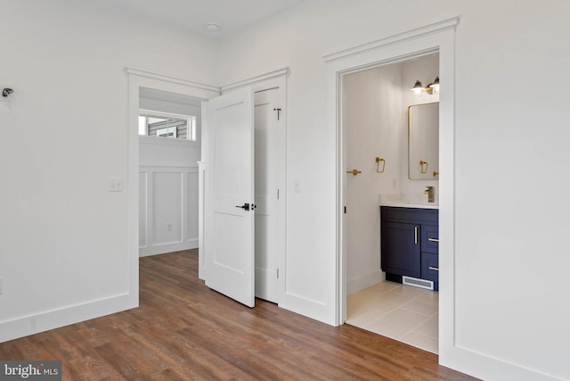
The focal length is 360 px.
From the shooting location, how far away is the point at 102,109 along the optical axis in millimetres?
3125

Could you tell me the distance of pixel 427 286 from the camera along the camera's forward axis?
12.8 feet

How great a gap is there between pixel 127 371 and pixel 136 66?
2.53 m

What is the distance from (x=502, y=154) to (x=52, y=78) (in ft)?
10.7

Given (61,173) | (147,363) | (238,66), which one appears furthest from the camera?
(238,66)

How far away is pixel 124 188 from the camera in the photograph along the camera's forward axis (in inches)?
129

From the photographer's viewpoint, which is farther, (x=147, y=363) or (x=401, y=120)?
(x=401, y=120)

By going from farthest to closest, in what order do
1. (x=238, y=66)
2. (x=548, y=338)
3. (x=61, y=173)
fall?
(x=238, y=66) → (x=61, y=173) → (x=548, y=338)

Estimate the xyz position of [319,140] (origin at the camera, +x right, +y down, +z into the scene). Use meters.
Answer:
(0.29, -0.42, 3.03)

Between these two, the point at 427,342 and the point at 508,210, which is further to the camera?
the point at 427,342

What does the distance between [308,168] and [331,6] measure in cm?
132

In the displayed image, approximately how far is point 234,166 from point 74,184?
1.36 m

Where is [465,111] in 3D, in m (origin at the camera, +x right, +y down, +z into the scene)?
(1.10, -0.48, 2.21)

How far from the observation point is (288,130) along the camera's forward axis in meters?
3.28

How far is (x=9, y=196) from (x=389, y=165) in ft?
12.0

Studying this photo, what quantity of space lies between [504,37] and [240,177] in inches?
90.1

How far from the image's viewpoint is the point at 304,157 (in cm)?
315

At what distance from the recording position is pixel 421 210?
385 centimetres

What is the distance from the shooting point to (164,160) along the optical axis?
5887 mm

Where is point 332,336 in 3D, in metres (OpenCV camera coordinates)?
(0.36, 1.09, 2.72)

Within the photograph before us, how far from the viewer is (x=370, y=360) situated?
92.9 inches

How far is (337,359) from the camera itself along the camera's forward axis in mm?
2377

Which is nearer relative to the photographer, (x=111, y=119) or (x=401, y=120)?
(x=111, y=119)
